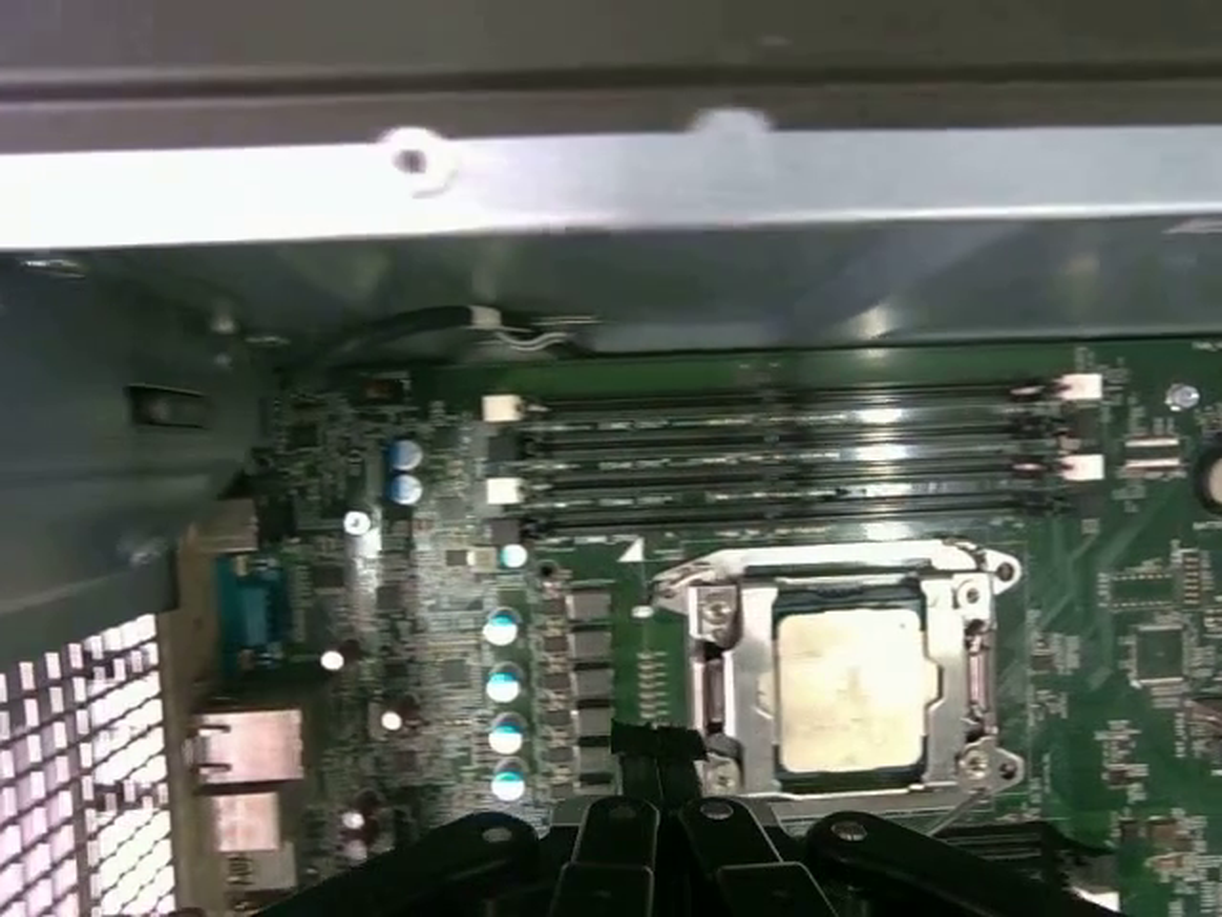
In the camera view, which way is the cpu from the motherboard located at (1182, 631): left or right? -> left
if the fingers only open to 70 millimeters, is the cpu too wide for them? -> no
